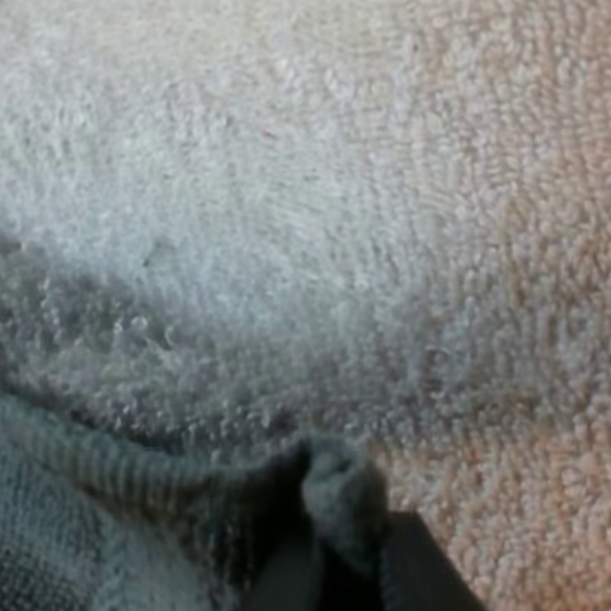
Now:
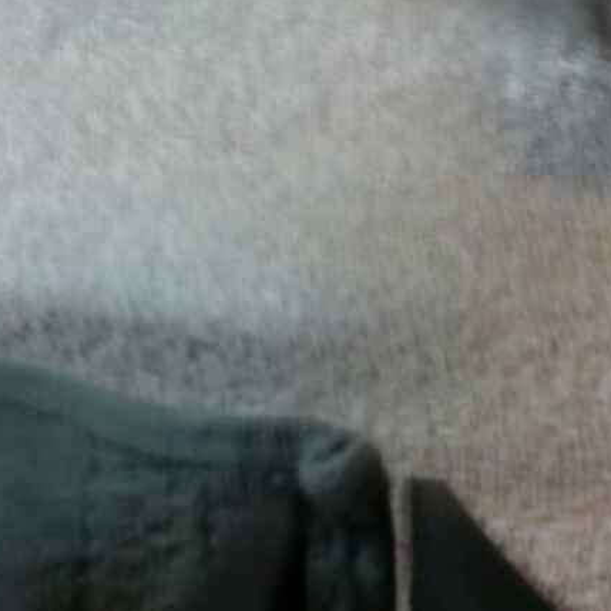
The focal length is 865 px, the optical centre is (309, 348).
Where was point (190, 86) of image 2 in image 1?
out of view
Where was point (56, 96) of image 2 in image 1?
out of view
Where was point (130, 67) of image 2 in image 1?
out of view
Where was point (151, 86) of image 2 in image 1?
out of view
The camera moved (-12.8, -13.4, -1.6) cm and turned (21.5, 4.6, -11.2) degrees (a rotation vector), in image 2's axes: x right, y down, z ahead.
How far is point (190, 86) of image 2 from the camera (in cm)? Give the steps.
In image 1: out of view, so can't triangulate
Depth ≈ 22.2 cm
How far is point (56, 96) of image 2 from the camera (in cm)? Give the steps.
In image 1: out of view, so can't triangulate
Depth ≈ 22.6 cm
